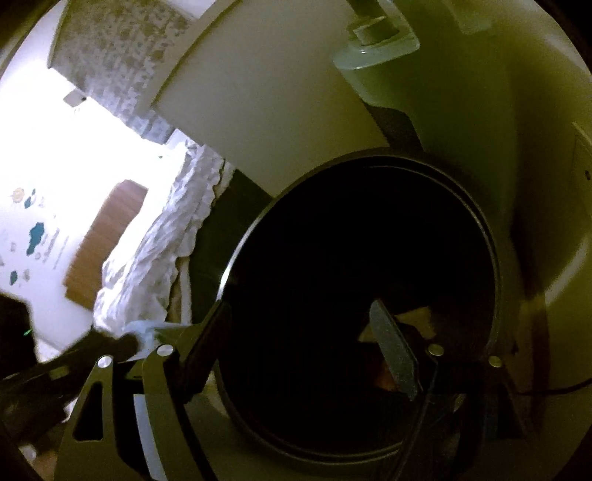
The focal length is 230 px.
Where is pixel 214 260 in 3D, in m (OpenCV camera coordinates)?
(-0.273, 0.048, 0.709)

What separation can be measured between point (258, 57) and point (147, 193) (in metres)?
2.695

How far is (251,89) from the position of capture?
354mm

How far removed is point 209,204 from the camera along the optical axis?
76.5 centimetres

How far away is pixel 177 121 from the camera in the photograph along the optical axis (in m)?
0.411

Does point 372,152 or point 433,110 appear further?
point 372,152

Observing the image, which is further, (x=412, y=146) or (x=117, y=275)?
(x=117, y=275)

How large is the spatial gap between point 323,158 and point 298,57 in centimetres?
23.9

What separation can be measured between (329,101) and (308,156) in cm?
14.8

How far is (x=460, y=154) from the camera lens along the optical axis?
0.615ft

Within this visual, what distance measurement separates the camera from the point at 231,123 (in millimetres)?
423

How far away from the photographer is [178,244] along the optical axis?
671 millimetres

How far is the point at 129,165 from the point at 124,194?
36.1cm

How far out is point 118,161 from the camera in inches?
78.38

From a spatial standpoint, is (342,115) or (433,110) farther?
(342,115)

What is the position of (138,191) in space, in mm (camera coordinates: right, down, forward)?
(-1990, -682, 2297)

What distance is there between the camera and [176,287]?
0.615 metres
